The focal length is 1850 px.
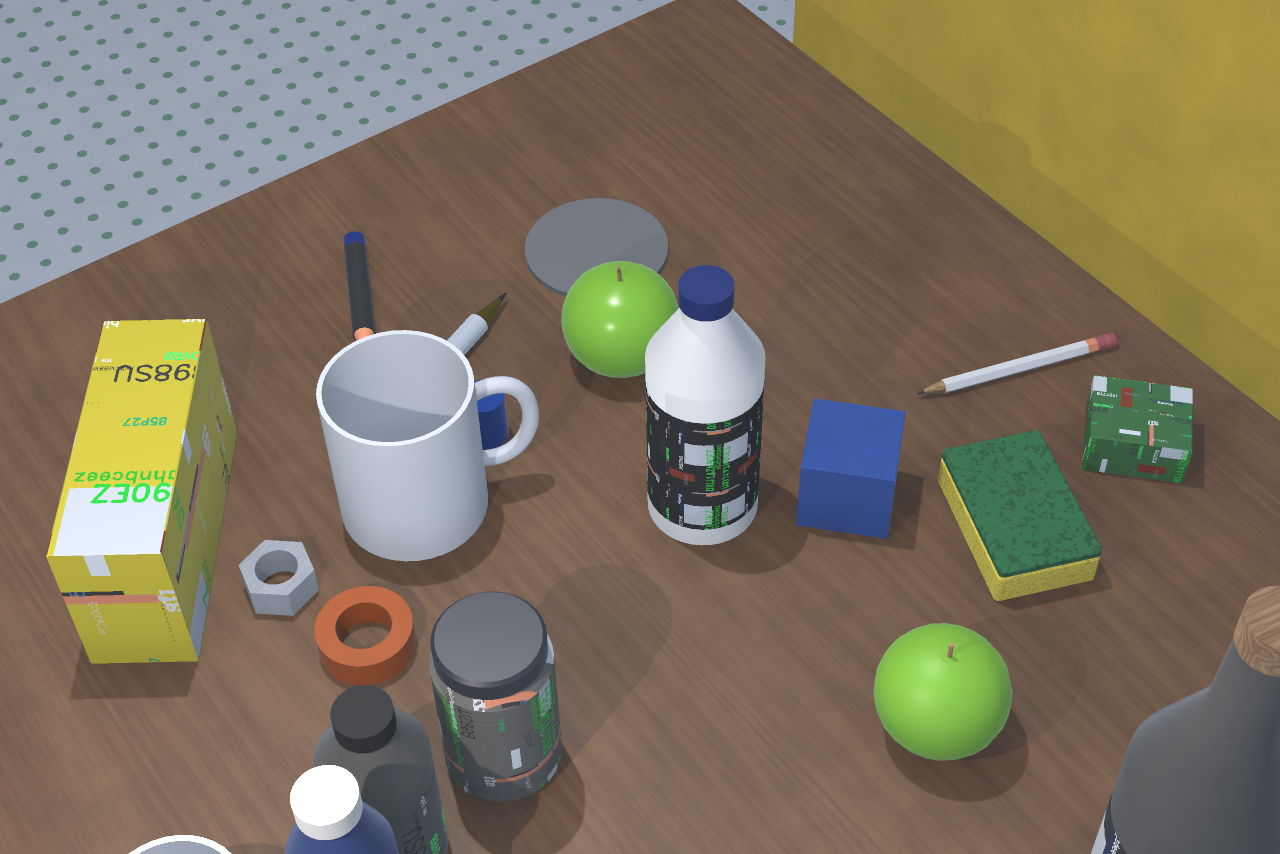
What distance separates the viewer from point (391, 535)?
42.43 inches

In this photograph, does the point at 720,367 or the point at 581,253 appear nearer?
the point at 720,367

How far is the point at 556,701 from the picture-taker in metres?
0.959

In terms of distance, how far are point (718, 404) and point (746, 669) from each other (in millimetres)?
154

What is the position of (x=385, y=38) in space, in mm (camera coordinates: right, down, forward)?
(-398, -608, 2890)

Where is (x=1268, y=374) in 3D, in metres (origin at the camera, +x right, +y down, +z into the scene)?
(0.440, -0.037, 1.293)

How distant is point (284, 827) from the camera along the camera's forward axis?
0.979 meters

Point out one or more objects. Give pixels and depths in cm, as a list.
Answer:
- mug (421, 474): 103.9 cm
- marker (358, 285): 122.9 cm

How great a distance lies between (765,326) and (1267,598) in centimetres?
55.8

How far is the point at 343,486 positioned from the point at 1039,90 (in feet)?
2.021

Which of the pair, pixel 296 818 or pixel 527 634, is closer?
pixel 296 818

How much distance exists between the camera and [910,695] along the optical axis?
3.152 feet

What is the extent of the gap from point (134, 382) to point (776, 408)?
39.3cm

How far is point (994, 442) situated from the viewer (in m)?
1.111

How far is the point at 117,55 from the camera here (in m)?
2.872

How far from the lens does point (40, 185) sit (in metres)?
2.672

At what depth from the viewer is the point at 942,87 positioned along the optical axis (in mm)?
1452

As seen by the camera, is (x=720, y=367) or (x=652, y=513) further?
(x=652, y=513)
